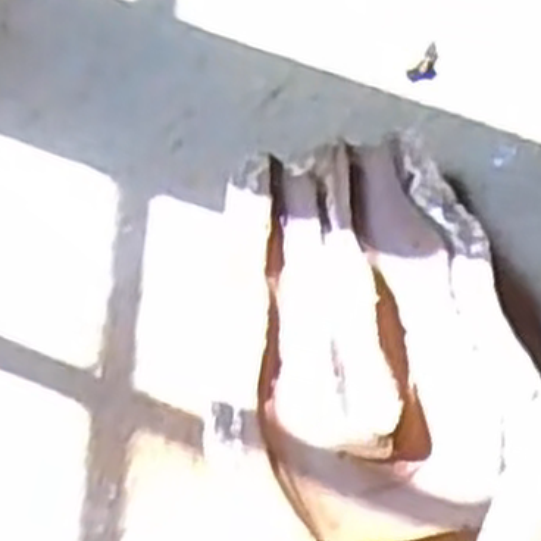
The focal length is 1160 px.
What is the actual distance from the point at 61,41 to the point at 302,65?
21.7 cm

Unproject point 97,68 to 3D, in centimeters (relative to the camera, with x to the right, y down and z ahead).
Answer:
(-14.8, -17.4, 106.6)

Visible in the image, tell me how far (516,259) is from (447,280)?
11.4 cm

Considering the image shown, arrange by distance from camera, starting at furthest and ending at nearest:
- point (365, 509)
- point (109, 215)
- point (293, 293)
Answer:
point (109, 215) → point (293, 293) → point (365, 509)

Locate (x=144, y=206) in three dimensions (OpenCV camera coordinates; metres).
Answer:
(-0.102, -0.051, 0.983)

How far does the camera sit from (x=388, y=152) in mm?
933

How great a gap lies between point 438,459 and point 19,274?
37.6 cm

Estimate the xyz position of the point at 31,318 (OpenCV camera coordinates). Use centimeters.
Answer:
(-18.5, 3.9, 93.7)

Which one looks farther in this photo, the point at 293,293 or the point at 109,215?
the point at 109,215

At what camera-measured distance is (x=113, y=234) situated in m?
0.973

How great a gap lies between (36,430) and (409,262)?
304 millimetres

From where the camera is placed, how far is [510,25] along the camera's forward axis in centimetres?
104.7

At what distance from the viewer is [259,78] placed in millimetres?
1032

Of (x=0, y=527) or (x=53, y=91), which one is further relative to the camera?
(x=53, y=91)

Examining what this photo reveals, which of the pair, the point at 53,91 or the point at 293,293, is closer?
the point at 293,293

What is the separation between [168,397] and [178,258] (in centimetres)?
11.9

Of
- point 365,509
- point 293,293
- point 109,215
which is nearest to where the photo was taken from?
point 365,509

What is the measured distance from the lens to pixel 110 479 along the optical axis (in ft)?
2.806

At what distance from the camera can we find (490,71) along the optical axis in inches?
40.19

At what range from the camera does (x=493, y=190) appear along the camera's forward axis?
960 mm

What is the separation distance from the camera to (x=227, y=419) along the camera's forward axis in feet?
2.672

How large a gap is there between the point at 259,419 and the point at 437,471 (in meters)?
0.129

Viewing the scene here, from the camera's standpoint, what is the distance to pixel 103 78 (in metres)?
1.056
